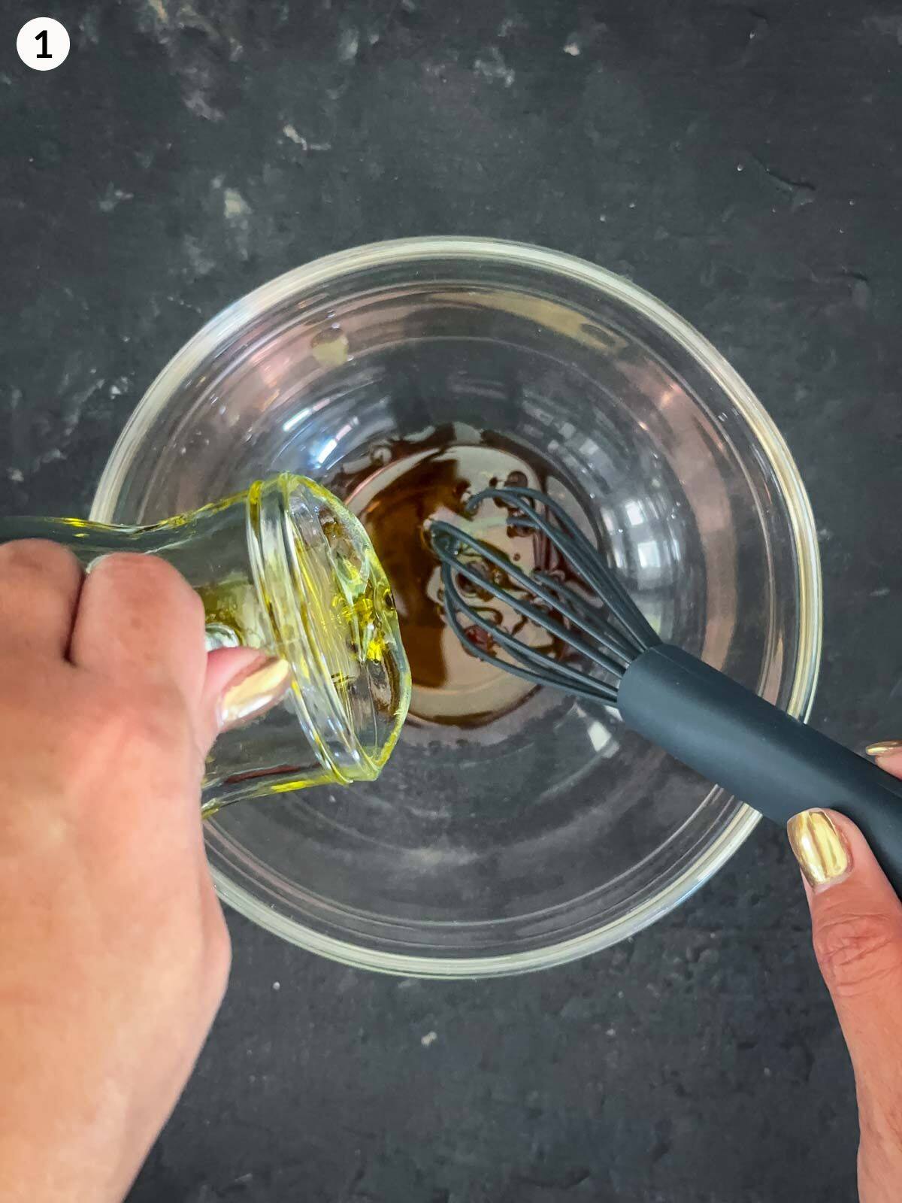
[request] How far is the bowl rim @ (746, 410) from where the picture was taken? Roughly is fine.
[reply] From the lens, the bowl rim @ (746, 410) is about 45 centimeters away.
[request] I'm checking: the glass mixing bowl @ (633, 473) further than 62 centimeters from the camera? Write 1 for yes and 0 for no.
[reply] 0
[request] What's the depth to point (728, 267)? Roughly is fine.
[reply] Point (728, 267) has a depth from the camera of 51 centimeters.
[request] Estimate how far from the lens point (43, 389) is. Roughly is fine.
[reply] The picture puts point (43, 389) at a depth of 51 centimeters.
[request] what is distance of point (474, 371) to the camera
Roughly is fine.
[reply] The scene depth at point (474, 371) is 48 centimeters.
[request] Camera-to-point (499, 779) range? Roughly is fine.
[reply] The distance from the camera to point (499, 779) is 48 centimeters.
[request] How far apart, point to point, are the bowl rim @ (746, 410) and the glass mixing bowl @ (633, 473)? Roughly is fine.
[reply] As the crow flies, the bowl rim @ (746, 410) to the glass mixing bowl @ (633, 473) is 5 centimeters.
